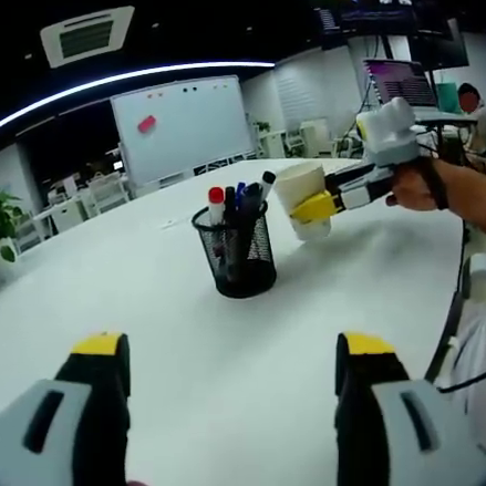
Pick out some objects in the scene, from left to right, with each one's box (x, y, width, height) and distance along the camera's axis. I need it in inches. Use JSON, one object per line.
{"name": "white chair", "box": [48, 189, 20, 17], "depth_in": 161.7}
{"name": "white chair", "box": [51, 200, 33, 34], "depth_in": 97.3}
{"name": "white chair", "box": [89, 173, 41, 41], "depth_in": 117.9}
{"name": "whiteboard", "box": [112, 76, 143, 110], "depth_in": 51.9}
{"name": "black mesh pen holder", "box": [192, 203, 85, 96], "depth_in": 9.8}
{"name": "black marker", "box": [224, 186, 13, 38], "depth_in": 8.9}
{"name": "green potted plant", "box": [254, 121, 17, 12], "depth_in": 178.9}
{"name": "black marker", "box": [260, 172, 17, 33], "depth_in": 9.5}
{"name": "white chair", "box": [285, 130, 22, 27], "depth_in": 185.4}

